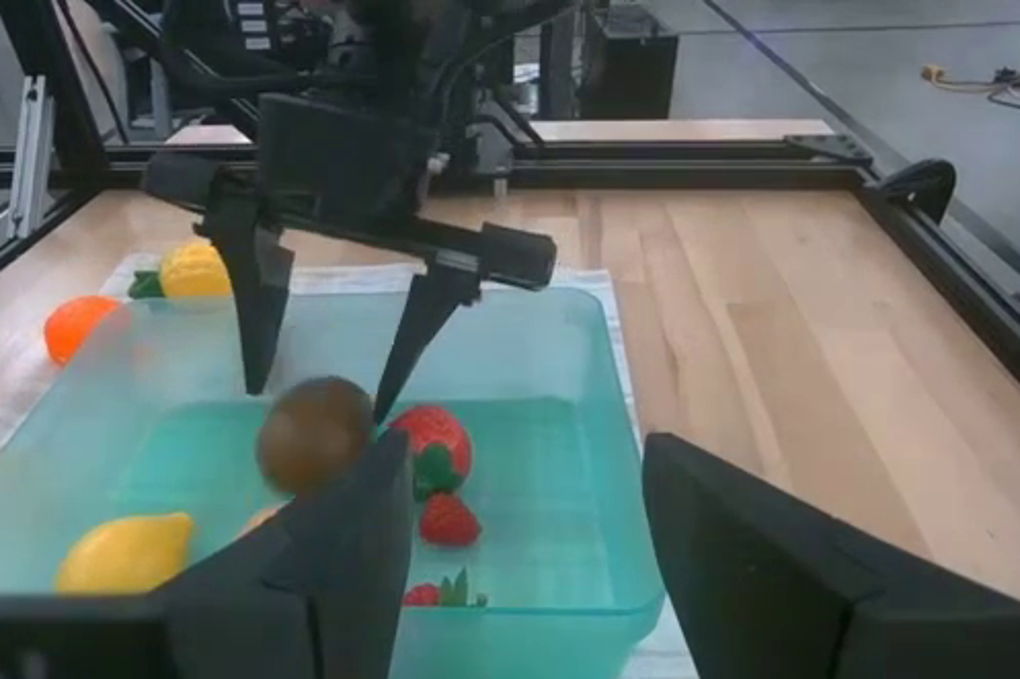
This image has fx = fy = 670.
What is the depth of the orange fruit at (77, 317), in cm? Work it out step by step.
Actual size ≈ 4.2 cm
Edges: (49, 349), (97, 296)
Size in the image = √((97 - 49)² + (349 - 296)²) = 72 px
Depth = focal length · actual size / size in the image = 670 · 4.2 / 72 = 39.1 cm
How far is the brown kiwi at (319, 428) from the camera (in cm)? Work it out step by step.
Actual size ≈ 5.9 cm
Edges: (261, 468), (368, 396)
Size in the image = √((368 - 261)² + (468 - 396)²) = 129 px
Depth = focal length · actual size / size in the image = 670 · 5.9 / 129 = 30.6 cm
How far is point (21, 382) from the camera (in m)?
0.41
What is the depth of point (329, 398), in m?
0.31
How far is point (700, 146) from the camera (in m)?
0.63
